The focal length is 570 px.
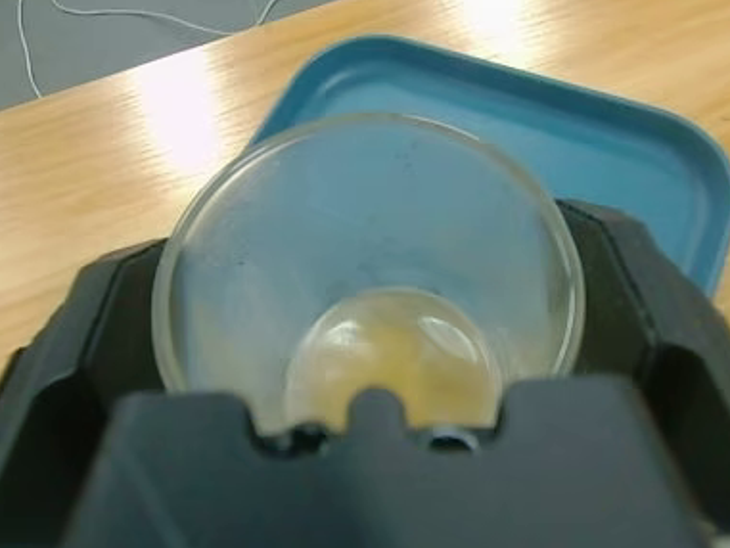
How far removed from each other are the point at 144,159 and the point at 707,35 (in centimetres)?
23.7

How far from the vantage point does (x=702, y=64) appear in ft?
0.726

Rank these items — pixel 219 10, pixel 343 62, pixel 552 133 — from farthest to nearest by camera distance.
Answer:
pixel 219 10
pixel 343 62
pixel 552 133

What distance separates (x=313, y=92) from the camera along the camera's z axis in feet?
0.776

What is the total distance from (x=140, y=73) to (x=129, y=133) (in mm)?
32

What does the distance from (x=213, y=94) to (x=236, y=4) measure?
1.303m

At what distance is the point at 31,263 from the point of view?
0.230 metres

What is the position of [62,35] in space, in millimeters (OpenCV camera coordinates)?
(-772, -609, 1452)

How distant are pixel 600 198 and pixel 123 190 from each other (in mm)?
189

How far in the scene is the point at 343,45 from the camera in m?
0.235

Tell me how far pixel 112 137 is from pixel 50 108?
1.51 inches

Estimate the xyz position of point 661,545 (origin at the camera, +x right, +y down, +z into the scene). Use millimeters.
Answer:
(23, 21, 45)

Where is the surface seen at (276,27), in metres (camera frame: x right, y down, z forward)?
(-0.040, -0.112, 0.259)

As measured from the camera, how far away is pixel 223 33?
1364 millimetres

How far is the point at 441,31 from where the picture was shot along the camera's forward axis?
245 mm

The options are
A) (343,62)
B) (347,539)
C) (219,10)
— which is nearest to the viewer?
(347,539)

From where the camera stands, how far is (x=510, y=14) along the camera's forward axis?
0.244m

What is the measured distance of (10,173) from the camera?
25.1 cm

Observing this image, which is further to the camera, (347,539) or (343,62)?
(343,62)

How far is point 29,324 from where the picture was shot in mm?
219

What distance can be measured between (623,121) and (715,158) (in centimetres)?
3.3

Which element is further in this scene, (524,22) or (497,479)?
(524,22)

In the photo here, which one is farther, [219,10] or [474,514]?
[219,10]
